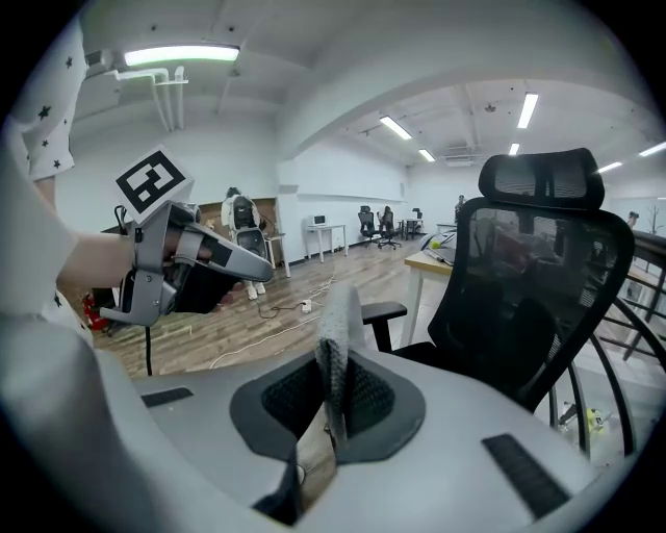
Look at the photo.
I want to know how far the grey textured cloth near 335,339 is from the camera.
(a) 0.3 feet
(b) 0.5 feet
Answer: a
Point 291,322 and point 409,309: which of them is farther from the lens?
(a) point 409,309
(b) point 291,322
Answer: b
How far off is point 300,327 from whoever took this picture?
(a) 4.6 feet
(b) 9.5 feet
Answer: a
